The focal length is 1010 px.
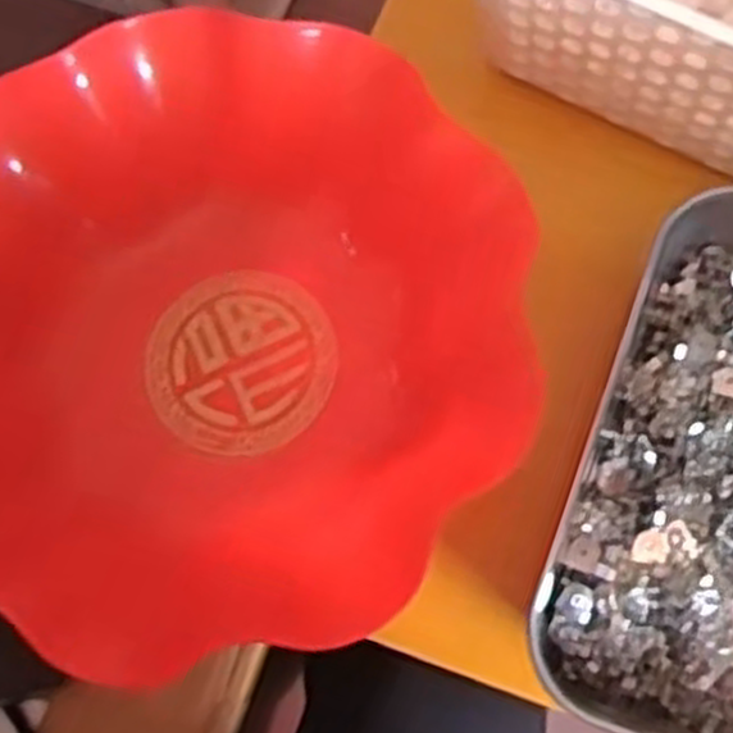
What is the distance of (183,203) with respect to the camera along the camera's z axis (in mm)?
412

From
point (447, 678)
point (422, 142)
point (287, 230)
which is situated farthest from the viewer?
point (447, 678)

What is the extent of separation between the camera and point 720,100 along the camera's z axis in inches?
13.42

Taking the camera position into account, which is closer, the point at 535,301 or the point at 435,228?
the point at 435,228

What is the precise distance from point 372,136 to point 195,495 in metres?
0.149

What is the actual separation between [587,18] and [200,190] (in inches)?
6.53

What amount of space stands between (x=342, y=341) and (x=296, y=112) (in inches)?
3.55

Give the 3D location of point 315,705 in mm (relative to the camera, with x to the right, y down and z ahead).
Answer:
(-21, 150, 463)

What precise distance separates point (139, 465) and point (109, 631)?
0.234 feet

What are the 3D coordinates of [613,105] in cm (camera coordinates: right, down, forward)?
(9.9, -10.5, 39.1)

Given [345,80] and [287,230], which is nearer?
[345,80]

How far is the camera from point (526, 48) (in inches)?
15.25

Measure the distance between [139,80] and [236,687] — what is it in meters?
0.248

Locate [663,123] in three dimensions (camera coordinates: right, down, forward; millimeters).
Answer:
(117, -96, 382)

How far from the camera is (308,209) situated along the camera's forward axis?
0.400 metres

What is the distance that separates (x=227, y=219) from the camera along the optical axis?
0.411 m

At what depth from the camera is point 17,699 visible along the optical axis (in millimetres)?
443

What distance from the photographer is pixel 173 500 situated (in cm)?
38.8

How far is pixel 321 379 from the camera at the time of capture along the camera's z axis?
0.404 meters

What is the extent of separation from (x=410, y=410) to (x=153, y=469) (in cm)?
10.0

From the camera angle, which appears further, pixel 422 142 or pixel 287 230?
pixel 287 230

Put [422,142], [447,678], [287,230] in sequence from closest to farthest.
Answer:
[422,142]
[287,230]
[447,678]

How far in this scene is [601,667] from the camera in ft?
1.152
